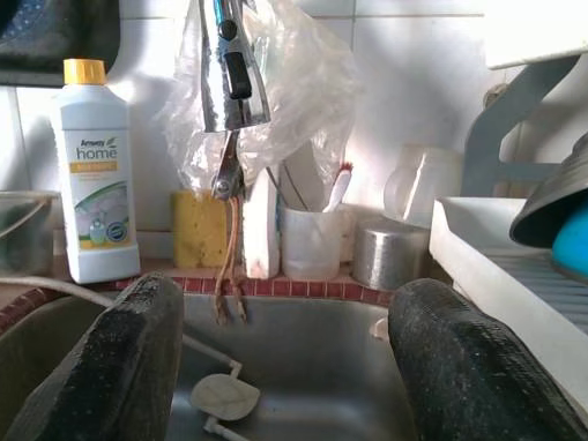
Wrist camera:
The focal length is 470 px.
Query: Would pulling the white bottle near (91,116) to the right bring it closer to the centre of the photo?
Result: yes
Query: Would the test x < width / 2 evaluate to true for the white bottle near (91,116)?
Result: yes
